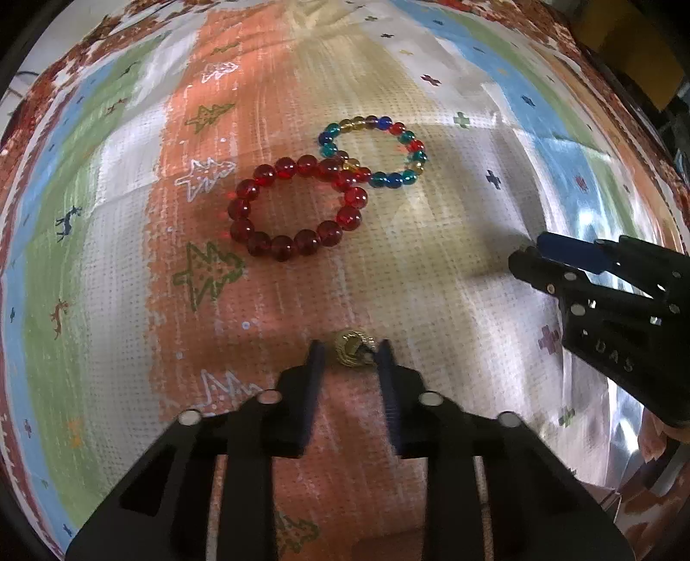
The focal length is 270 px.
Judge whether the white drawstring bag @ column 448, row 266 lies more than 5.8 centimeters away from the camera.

No white drawstring bag visible.

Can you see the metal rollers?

No.

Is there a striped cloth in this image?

Yes.

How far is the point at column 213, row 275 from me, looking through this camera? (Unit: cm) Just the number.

12.7

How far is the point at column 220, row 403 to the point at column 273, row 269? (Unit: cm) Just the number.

7.4

